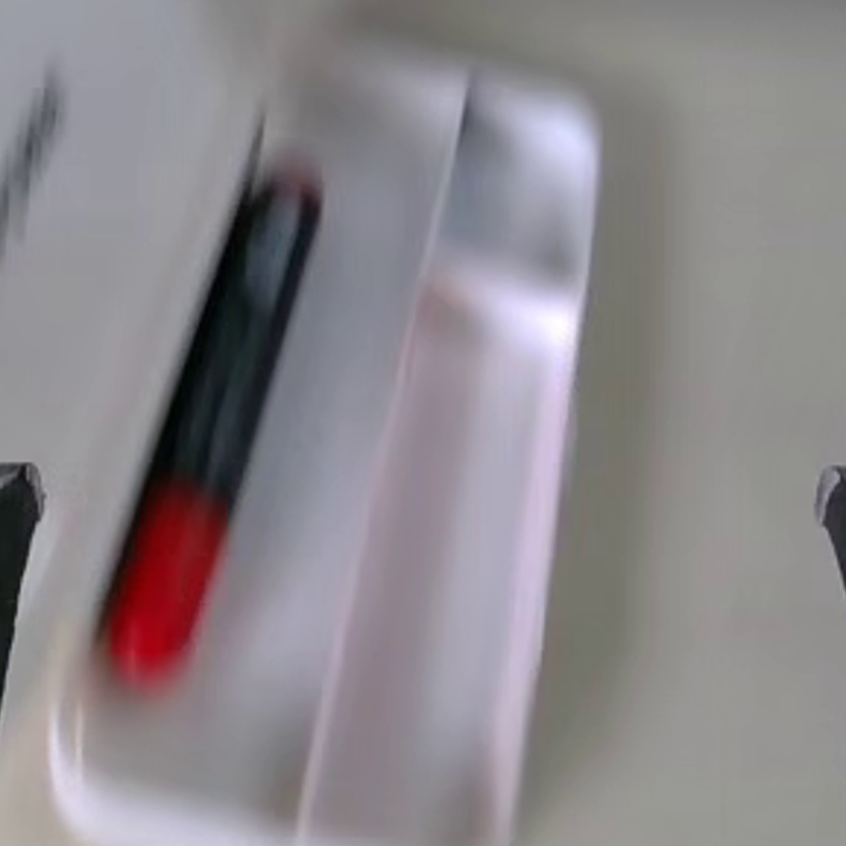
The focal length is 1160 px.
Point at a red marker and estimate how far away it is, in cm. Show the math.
Pixel: (215, 414)
Edges: (169, 415), (253, 440)
Size in the image = sqrt((253 - 169)^2 + (440 - 415)^2) = 88 px
True size ≈ 1.8 cm
Depth = focal length * true size / size in the image = 1160 * 1.8 / 88 = 23.7 cm
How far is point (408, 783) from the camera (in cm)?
22.1
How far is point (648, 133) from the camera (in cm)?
32.2
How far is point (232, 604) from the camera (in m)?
0.235
